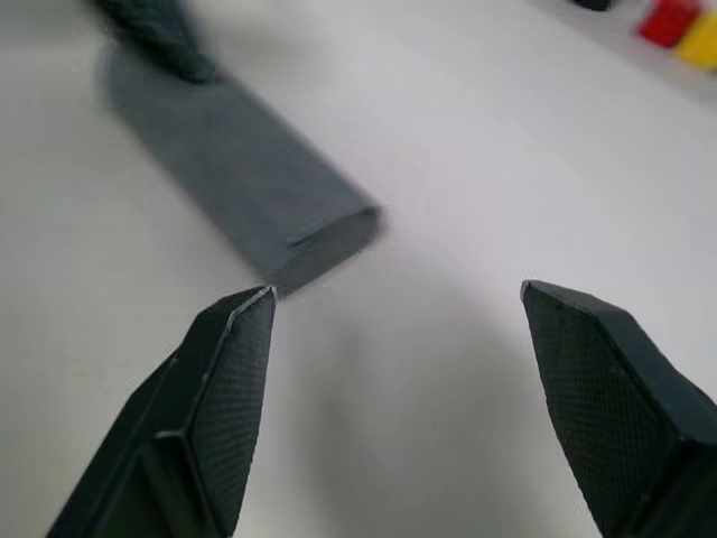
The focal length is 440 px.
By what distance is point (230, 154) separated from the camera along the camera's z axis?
186 millimetres

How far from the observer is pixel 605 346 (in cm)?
6.8

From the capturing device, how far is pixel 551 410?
0.281ft

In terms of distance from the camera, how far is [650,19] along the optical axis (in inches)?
17.54

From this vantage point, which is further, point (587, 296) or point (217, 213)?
point (217, 213)

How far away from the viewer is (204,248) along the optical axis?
0.620 ft

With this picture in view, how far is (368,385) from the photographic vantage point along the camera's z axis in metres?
0.152

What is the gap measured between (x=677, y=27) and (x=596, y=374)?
0.529 m

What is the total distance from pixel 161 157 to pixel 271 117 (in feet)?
0.173

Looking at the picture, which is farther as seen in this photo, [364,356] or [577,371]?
[364,356]

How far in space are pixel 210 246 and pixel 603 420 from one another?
0.162 m

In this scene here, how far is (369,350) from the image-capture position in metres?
0.164

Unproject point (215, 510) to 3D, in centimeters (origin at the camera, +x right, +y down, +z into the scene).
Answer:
(-2.0, 3.6, 6.5)

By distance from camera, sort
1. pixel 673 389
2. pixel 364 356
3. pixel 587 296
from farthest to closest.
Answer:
1. pixel 364 356
2. pixel 587 296
3. pixel 673 389

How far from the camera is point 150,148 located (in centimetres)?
20.1

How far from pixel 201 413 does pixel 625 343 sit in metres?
0.064

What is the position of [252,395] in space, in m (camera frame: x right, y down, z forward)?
(-0.019, 0.024, 0.083)

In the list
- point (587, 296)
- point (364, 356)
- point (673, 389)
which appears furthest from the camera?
point (364, 356)

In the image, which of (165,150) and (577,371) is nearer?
(577,371)

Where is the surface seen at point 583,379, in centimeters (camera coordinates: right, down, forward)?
(3.9, 1.9, 7.4)

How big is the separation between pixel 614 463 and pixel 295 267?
0.130 metres

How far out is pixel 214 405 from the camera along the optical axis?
2.55 inches
